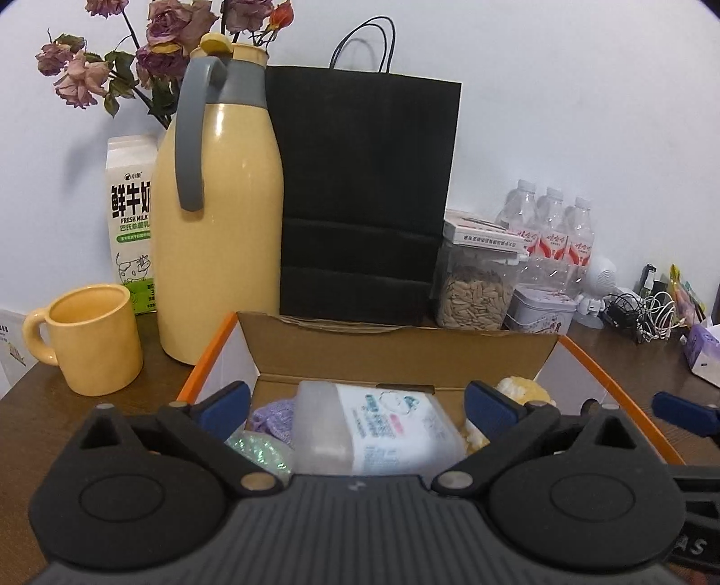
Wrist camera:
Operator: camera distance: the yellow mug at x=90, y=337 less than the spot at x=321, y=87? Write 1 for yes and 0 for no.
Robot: 1
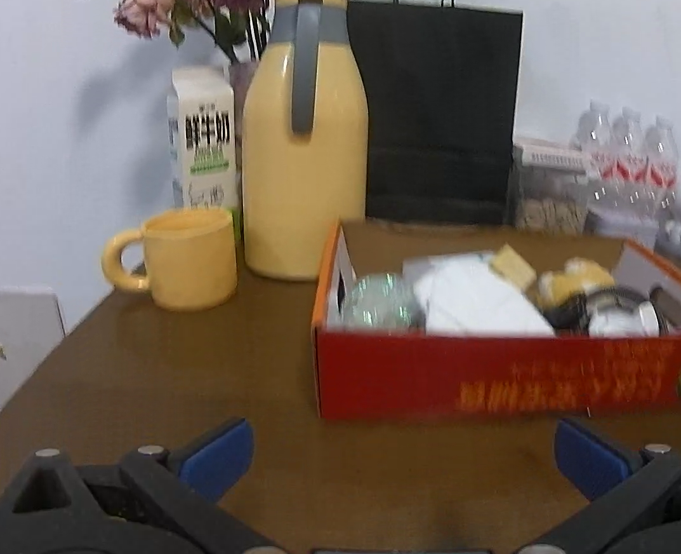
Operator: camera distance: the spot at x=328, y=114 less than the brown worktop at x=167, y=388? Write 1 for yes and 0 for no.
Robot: 0
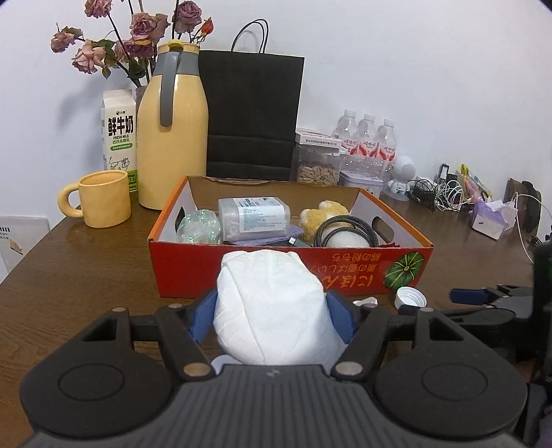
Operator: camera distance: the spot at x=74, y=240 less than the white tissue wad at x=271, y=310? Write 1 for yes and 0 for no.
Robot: 0
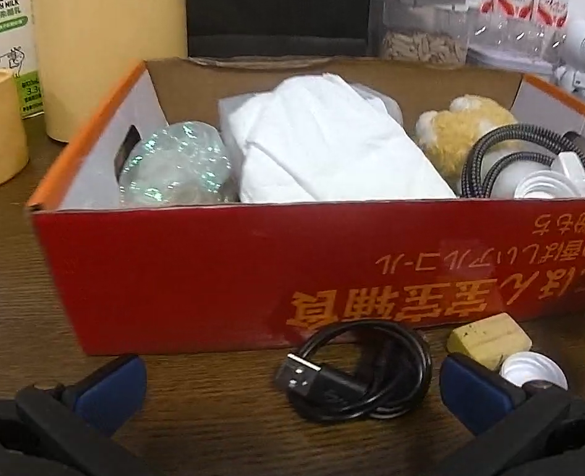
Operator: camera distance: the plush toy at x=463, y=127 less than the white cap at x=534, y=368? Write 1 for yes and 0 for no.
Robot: 0
